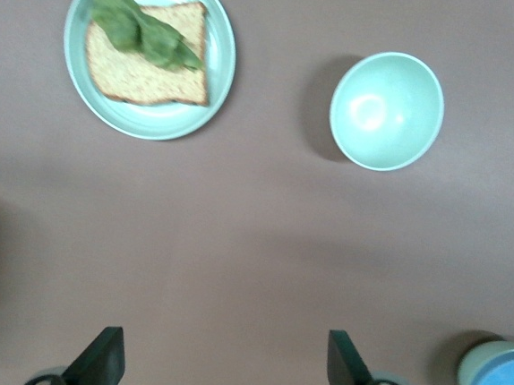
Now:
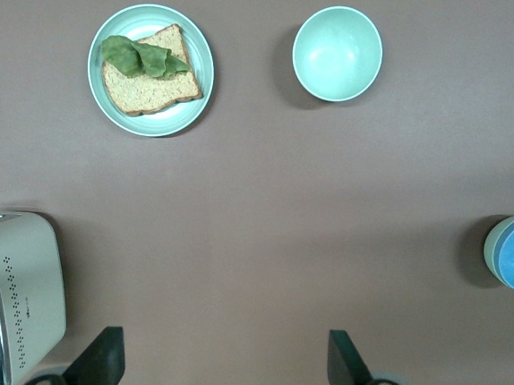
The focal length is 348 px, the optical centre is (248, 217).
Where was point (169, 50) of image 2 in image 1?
[182, 36]
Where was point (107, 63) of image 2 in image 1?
[96, 23]
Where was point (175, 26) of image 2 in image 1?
[200, 5]
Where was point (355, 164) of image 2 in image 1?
[360, 238]
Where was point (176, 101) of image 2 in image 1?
[174, 101]
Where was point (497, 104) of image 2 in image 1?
out of view
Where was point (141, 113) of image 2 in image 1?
[124, 100]
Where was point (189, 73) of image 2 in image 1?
[199, 72]
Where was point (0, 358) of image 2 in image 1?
out of view
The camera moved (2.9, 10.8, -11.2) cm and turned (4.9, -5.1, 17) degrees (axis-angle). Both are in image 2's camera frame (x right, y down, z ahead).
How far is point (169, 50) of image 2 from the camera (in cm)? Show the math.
Match in image 1: (182, 36)
Lens distortion: small
Without the rotation = (182, 36) rotated by (-4.9, 5.1, -17) degrees = (172, 96)
Parallax in y = 96 - 50 = 46 px
Pixels from centre = 96 - 217 = -121 px
Depth = (focal length * move down - pixels from centre * move ahead) / parallax = (348 * 10.8 - (-121) * (-11.2)) / 46 = (3758.4 - 1355.2) / 46 = 2403.2 / 46 = 52.2 cm
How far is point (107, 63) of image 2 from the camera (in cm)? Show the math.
Match in image 1: (96, 23)
Lens distortion: small
Without the rotation = (96, 23) rotated by (-4.9, 5.1, -17) degrees = (94, 110)
Parallax in y = 110 - 63 = 47 px
Pixels from centre = 110 - 217 = -107 px
Depth = (focal length * move down - pixels from centre * move ahead) / parallax = (348 * 10.8 - (-107) * (-11.2)) / 47 = (3758.4 - 1198.4) / 47 = 2560 / 47 = 54.5 cm
